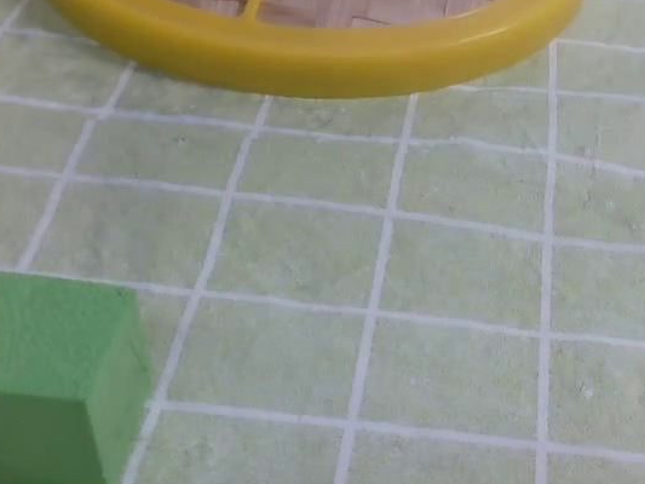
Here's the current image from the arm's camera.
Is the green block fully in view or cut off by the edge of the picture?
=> The green block is cut off by the edge of the picture.
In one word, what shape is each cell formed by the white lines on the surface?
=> Quadrilateral
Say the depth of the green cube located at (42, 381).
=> It's about 23.7 centimetres away.
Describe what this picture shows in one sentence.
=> A pale green surface marked with a white grid has a green block at the lower left and part of a curved yellow rim with a woven, tan area inside it at the top.
